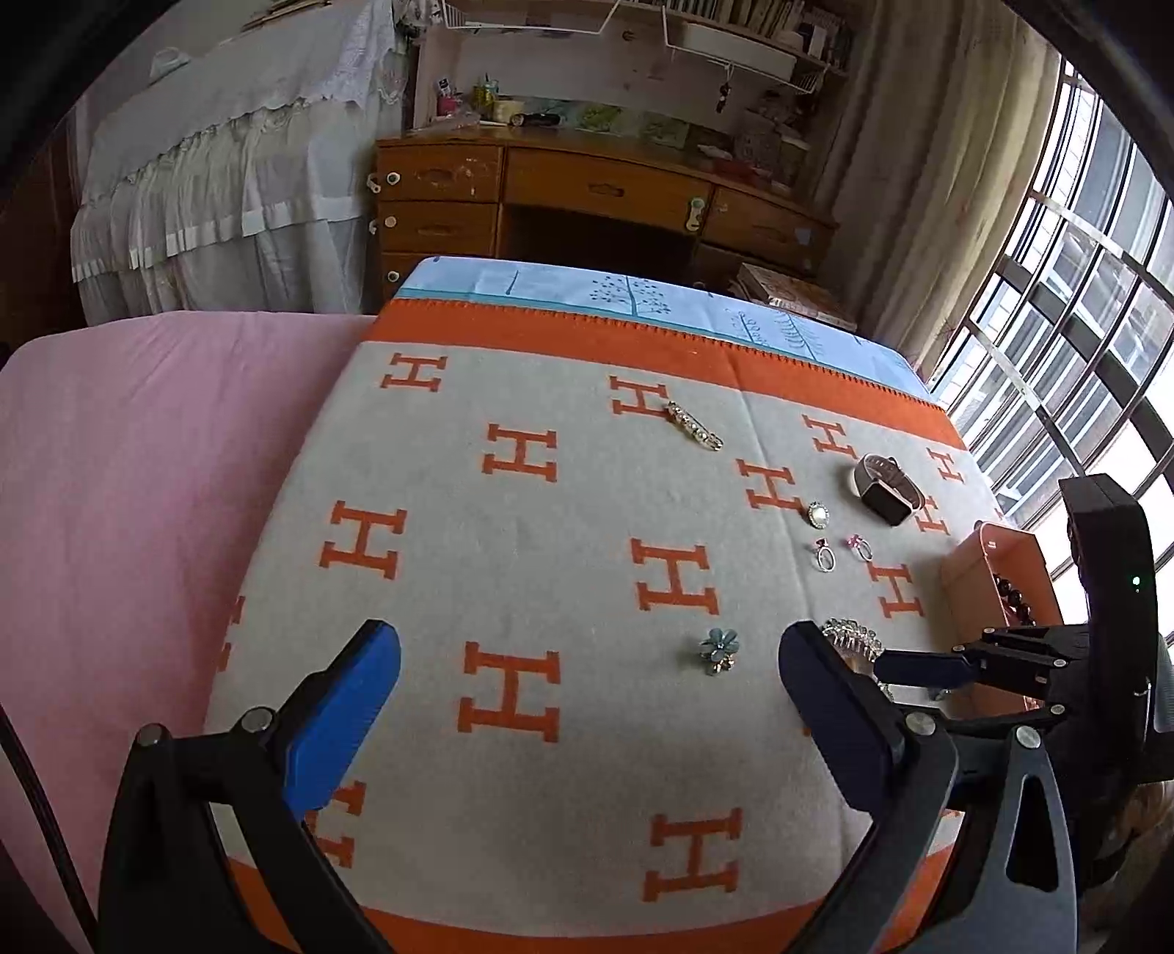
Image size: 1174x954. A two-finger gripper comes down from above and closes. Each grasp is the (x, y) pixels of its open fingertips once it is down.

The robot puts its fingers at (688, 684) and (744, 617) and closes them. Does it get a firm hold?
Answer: Yes

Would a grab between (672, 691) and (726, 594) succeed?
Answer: No

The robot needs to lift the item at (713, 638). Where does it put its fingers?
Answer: [[698, 674], [734, 625]]

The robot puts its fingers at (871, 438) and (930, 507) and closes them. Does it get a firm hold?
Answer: No

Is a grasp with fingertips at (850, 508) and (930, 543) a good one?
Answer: No

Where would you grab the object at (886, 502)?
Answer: [[849, 456], [917, 529]]

